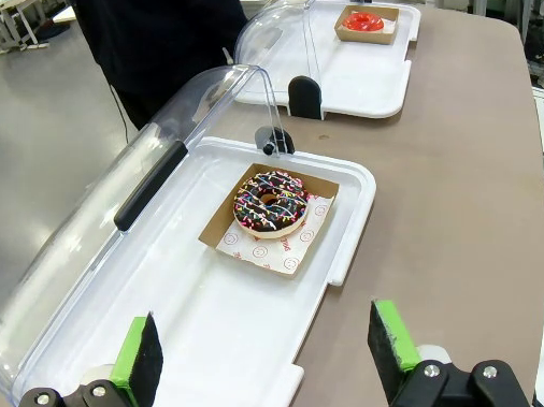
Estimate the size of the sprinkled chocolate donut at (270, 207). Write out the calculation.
True span ≈ 8.9 cm
Edges: (234, 204), (306, 204)
Span in pixels = 306 - 234 = 72 px
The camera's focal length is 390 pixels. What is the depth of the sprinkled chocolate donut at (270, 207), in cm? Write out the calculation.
Distance = focal length · true span / span in pixels = 390 · 8.9 / 72 = 48.2 cm
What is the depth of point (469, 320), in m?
0.368
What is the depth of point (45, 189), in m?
2.049
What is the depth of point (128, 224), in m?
0.291
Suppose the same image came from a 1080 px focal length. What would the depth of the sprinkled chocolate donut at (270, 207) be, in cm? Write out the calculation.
Distance = focal length · true span / span in pixels = 1080 · 8.9 / 72 = 133.5 cm
